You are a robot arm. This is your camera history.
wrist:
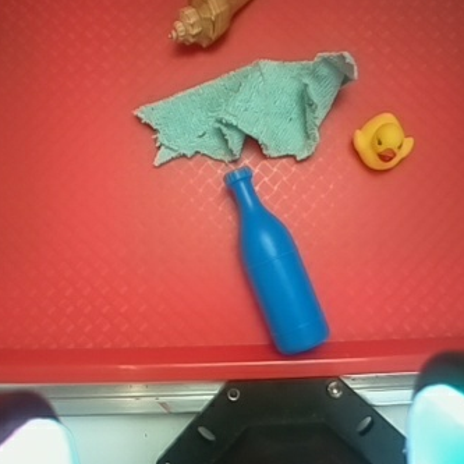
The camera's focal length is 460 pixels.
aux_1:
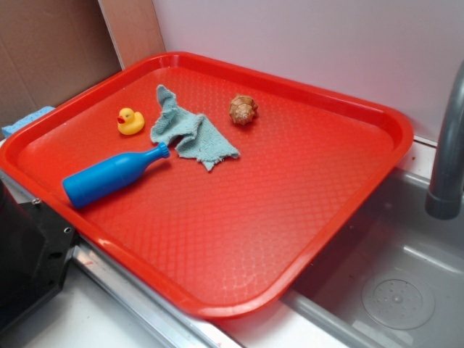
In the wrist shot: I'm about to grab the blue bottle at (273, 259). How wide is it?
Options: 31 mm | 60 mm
31 mm

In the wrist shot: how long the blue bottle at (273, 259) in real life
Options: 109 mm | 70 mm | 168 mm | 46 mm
109 mm

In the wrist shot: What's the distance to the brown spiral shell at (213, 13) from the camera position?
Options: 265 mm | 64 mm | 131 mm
265 mm

